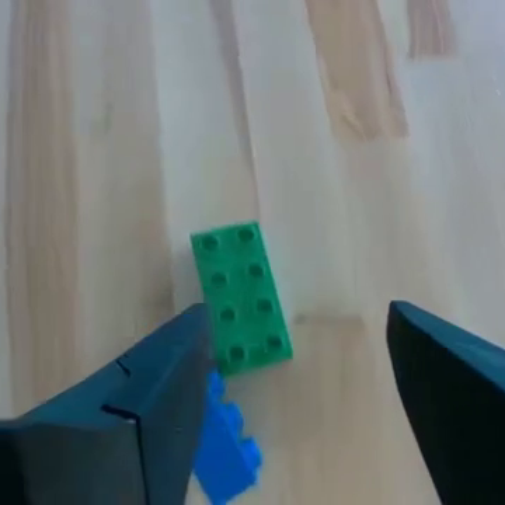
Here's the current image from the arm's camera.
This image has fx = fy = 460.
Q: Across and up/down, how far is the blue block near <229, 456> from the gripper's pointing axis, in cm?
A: You'd move 2.4cm left and 7.3cm down.
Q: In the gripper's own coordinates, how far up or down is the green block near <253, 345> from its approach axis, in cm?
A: Move the gripper 4.7cm down.
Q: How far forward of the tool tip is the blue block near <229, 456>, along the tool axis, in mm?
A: Estimated 33mm.
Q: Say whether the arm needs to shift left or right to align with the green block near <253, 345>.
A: Left, I think.
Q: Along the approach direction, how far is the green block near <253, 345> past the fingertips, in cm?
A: Estimated 6.5cm.
